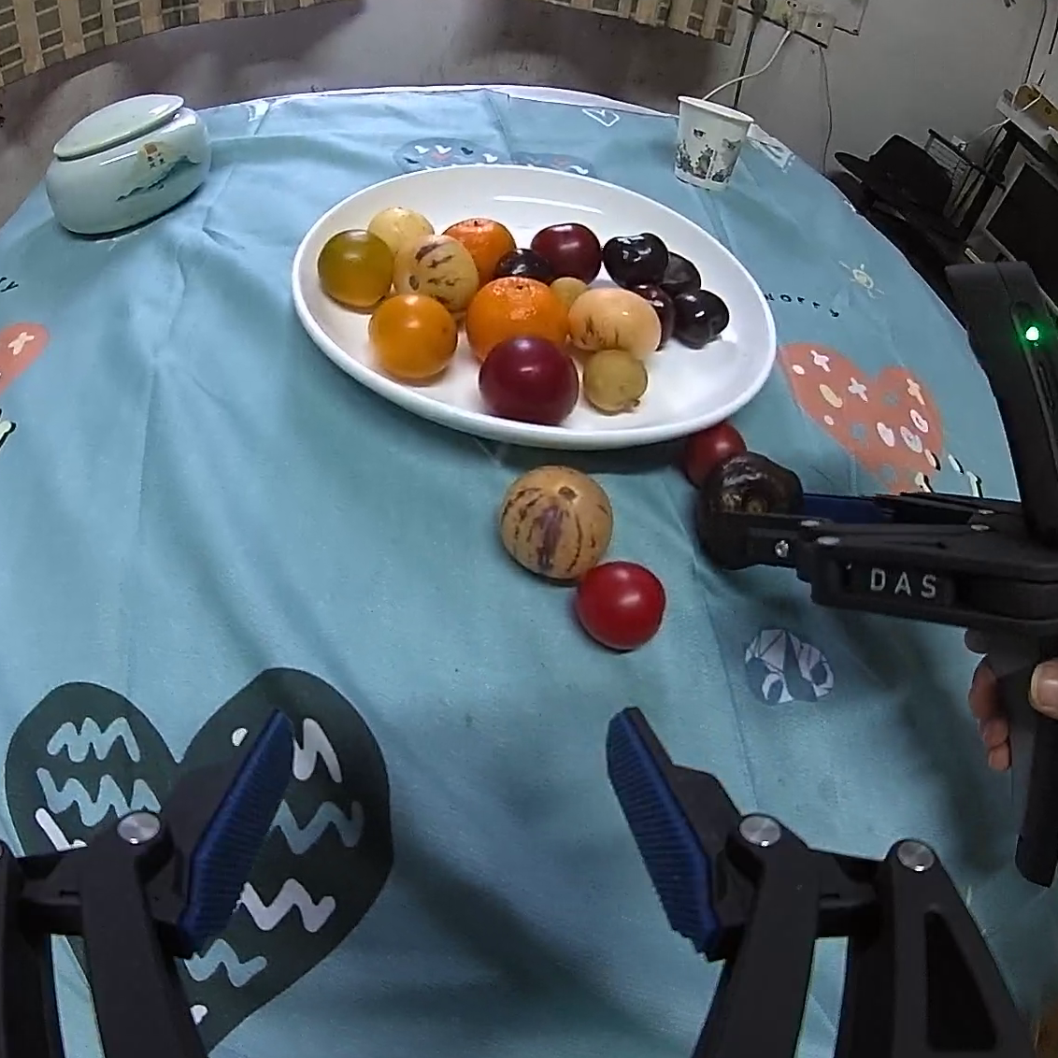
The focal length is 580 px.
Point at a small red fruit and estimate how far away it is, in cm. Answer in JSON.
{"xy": [621, 599], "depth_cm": 18.7}
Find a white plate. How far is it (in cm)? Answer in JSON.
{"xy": [699, 388], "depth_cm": 25.3}
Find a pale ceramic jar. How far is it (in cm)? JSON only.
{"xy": [133, 156], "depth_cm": 27.8}
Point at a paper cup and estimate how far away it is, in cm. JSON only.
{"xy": [709, 131], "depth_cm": 35.4}
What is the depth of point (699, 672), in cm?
20.0
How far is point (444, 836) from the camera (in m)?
0.166
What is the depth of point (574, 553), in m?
0.192
